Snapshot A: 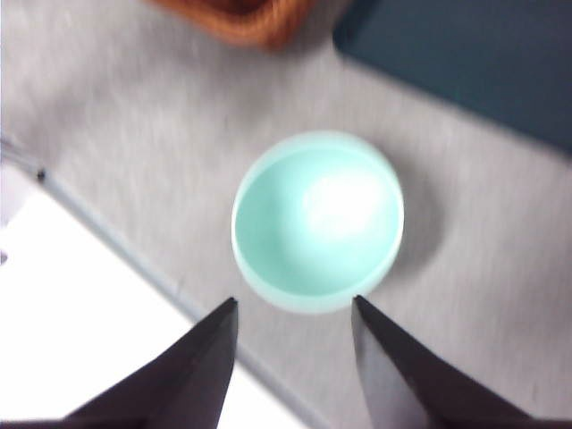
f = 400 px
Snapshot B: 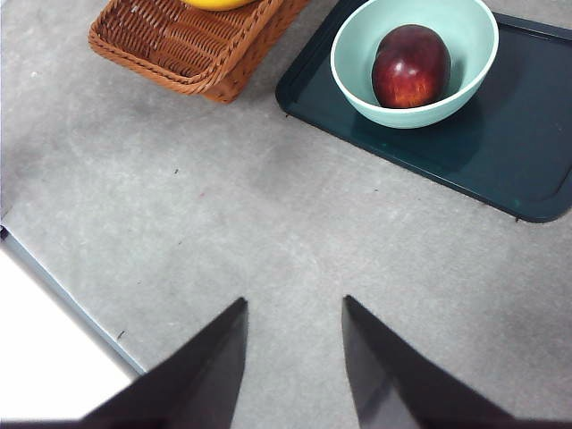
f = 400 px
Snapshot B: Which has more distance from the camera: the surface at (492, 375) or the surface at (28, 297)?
surface at (28, 297)

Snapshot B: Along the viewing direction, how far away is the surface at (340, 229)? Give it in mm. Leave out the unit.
327

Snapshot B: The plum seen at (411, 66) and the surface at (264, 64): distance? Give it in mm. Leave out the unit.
180

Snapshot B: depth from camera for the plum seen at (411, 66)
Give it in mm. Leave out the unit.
294

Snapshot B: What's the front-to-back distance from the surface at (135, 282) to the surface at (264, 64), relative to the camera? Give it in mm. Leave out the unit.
57

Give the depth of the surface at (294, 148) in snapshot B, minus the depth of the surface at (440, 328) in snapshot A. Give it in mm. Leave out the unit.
94

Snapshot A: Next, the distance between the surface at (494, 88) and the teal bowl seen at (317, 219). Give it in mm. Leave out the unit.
166

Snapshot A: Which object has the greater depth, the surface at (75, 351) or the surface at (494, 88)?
surface at (75, 351)

